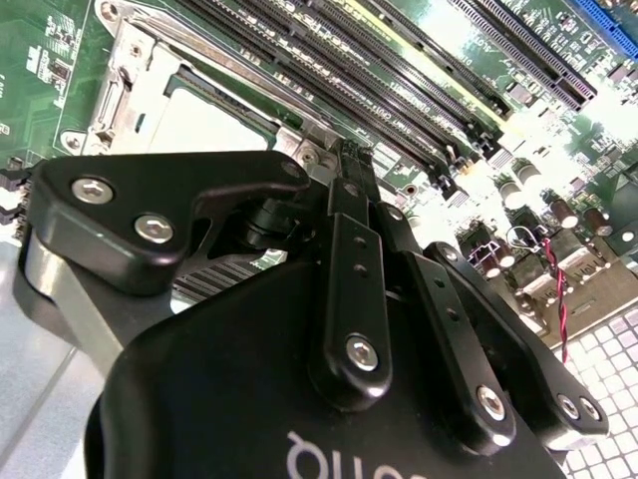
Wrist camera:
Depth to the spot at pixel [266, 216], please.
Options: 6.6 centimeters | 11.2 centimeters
11.2 centimeters
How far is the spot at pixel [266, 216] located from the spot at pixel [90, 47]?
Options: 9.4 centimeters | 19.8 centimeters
9.4 centimeters
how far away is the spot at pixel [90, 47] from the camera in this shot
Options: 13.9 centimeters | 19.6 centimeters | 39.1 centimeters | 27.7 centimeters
13.9 centimeters
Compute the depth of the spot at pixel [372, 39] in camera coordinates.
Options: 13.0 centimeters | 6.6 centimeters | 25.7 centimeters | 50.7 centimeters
13.0 centimeters
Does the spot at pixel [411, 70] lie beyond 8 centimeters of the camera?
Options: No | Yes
Yes
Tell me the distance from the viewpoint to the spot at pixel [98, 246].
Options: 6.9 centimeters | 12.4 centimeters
6.9 centimeters
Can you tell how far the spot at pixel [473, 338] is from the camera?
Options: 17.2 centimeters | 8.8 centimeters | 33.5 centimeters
8.8 centimeters
